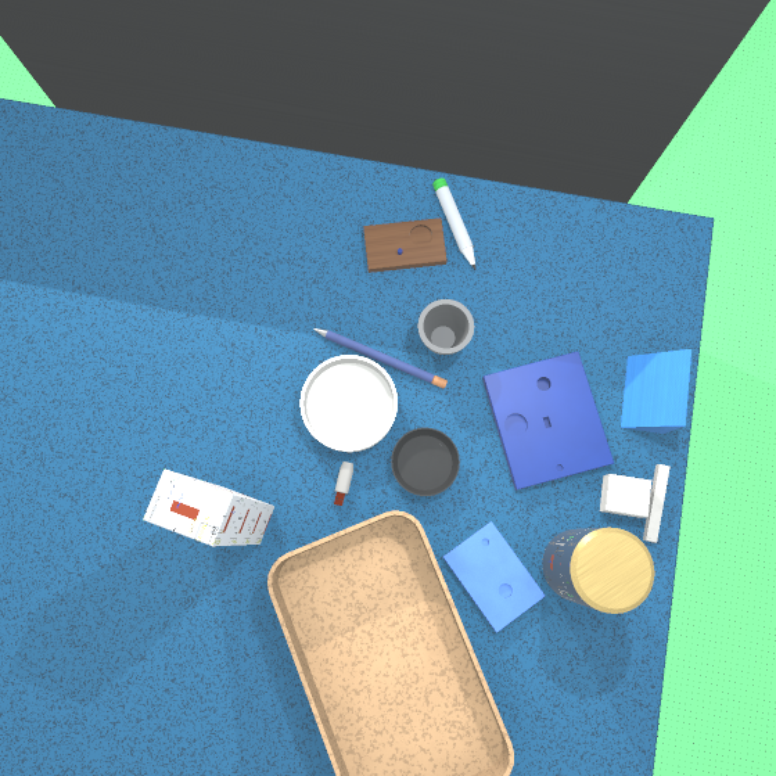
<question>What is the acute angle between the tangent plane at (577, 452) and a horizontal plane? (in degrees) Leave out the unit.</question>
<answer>0</answer>
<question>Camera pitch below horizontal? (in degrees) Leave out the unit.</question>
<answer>79</answer>
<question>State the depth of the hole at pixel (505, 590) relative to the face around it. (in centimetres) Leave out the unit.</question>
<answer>0.4</answer>
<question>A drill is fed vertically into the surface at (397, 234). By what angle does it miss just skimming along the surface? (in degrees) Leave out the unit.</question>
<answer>90</answer>
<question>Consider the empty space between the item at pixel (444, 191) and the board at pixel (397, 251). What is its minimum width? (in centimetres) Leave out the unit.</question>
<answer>0.6</answer>
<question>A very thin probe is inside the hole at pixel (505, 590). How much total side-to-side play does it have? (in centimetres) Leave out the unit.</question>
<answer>1.3</answer>
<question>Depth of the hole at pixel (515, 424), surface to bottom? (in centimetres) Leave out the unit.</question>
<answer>0.5</answer>
